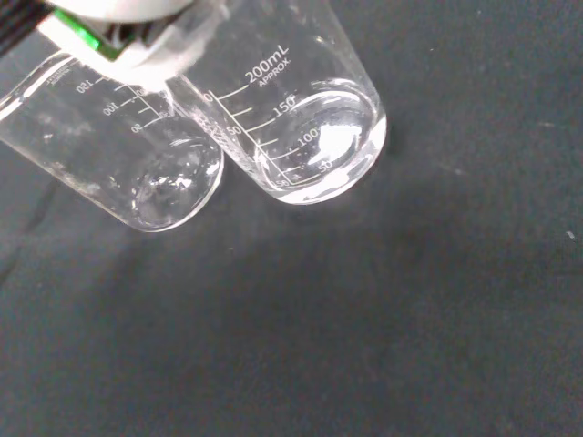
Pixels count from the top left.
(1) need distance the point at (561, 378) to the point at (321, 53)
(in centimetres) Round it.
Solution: around 12 centimetres
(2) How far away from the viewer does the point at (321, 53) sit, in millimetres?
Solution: around 189 millimetres
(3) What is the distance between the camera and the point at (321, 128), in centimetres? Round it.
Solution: around 20 centimetres
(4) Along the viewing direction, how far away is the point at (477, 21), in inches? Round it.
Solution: around 9 inches
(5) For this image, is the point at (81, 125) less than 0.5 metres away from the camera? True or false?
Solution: true
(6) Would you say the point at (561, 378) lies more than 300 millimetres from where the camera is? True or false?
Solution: false
